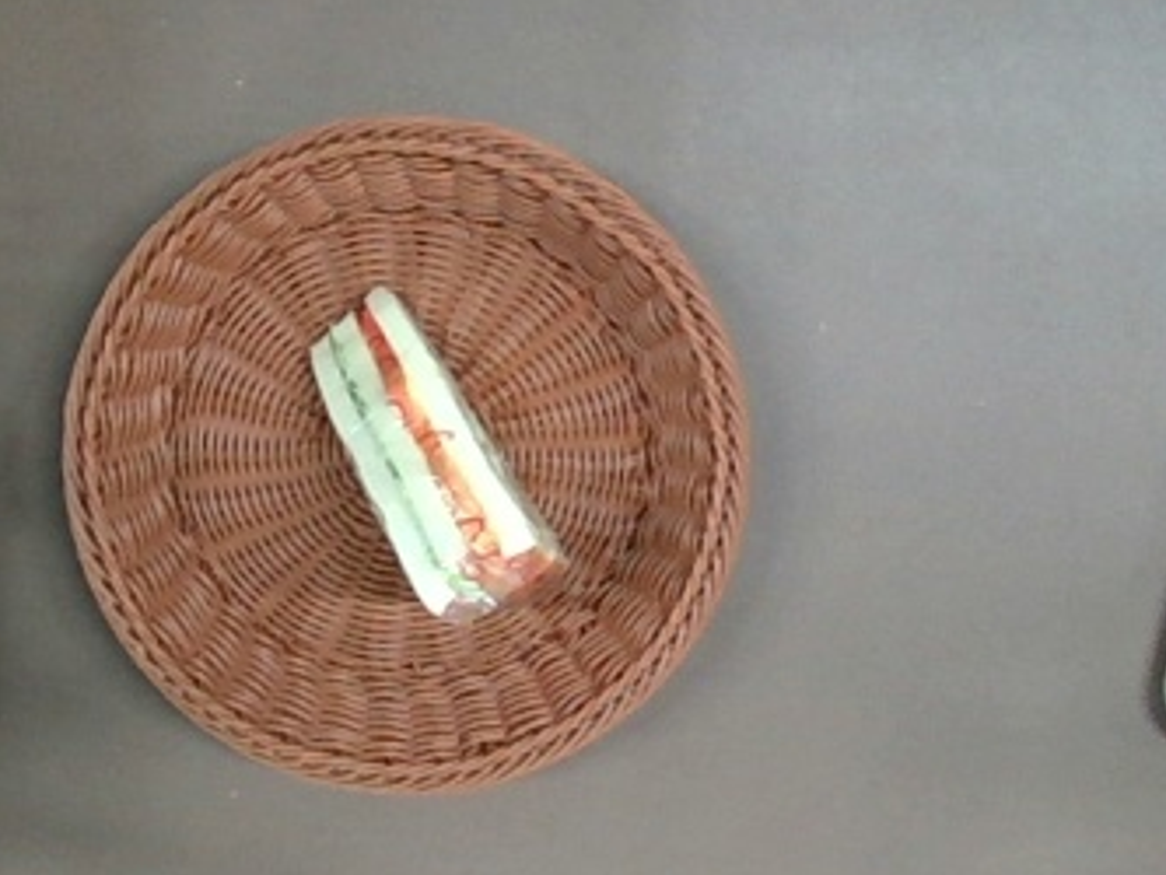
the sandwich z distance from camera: 0.531 metres
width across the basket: 0.294 metres
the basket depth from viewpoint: 0.611 metres
